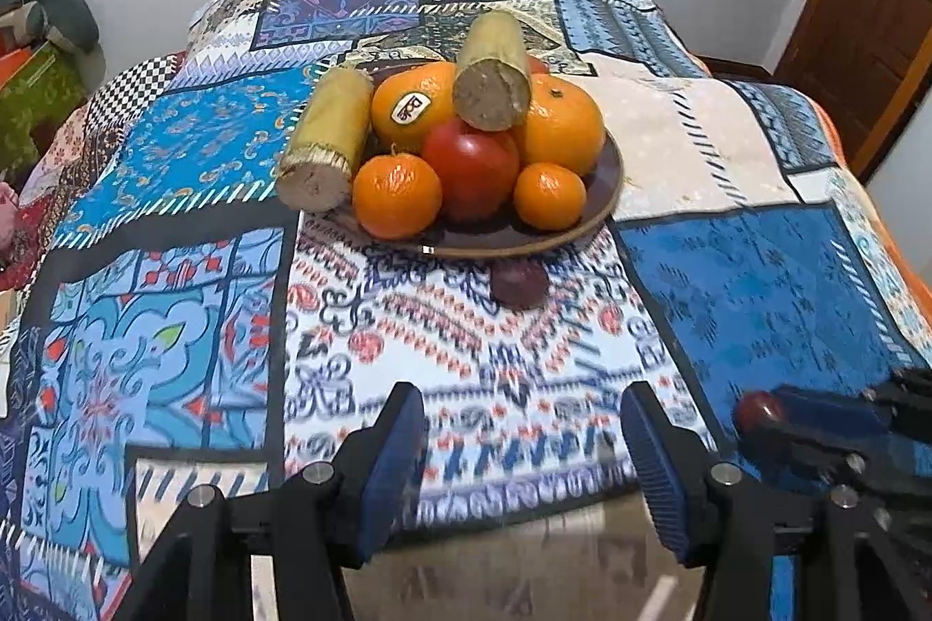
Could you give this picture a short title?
Gripper Facing a Fruit Plate
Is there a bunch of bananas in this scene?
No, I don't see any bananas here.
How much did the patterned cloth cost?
The photo can't tell me that.
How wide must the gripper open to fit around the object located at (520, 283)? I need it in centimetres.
~2.6 centimetres.
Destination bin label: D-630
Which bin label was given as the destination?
D-630
